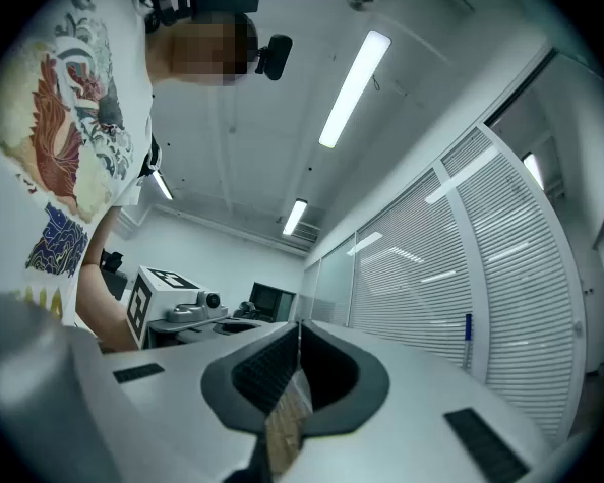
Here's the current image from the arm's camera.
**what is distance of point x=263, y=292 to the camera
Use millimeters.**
roughly 4218mm

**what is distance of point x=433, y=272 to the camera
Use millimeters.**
roughly 836mm

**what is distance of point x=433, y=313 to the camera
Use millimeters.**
roughly 721mm

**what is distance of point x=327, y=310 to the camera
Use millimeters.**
roughly 2173mm

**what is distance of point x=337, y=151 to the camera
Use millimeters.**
roughly 2403mm

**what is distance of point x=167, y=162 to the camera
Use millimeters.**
roughly 2793mm

